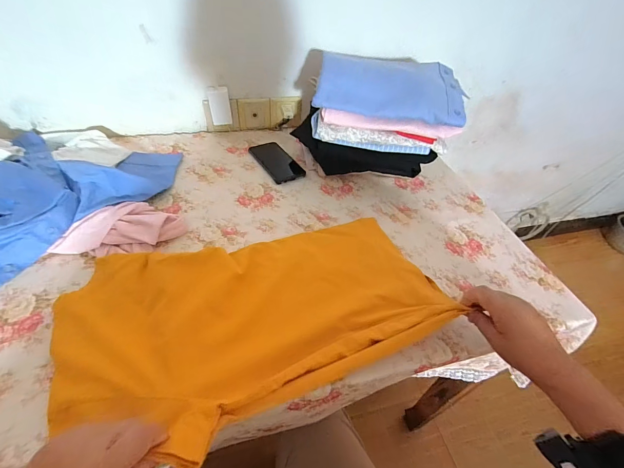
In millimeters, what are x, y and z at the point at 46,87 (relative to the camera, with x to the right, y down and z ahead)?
(-601, -331, 685)

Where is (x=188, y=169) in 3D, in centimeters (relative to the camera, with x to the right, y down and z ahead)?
(-28.2, -14.7, 69.2)

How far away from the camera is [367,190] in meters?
0.699

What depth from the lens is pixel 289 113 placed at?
0.823 m

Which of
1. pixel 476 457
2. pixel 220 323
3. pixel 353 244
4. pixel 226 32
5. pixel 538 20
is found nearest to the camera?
pixel 220 323

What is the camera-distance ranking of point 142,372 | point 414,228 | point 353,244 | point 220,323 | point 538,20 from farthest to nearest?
1. point 538,20
2. point 414,228
3. point 353,244
4. point 220,323
5. point 142,372

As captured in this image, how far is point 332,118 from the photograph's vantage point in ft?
1.967

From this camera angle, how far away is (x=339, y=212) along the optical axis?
635 mm

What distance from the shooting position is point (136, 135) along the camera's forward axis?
795 millimetres

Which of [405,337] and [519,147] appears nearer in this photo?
[405,337]

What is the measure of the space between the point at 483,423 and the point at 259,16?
4.703 ft

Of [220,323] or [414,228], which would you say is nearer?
[220,323]

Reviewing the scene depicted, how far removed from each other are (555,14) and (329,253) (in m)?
1.516

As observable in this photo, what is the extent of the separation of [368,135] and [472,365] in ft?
1.783

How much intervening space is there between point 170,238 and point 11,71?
1.764ft

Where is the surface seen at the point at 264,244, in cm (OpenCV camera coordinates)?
(-8.5, 1.8, 53.9)

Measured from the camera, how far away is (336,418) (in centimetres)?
56.5

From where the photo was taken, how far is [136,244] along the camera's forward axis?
0.511 m

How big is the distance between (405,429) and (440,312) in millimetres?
891

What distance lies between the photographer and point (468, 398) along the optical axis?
1.111m

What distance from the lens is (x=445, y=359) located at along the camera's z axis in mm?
435

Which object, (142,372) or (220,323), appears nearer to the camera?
(142,372)

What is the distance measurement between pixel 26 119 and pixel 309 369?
85.8cm
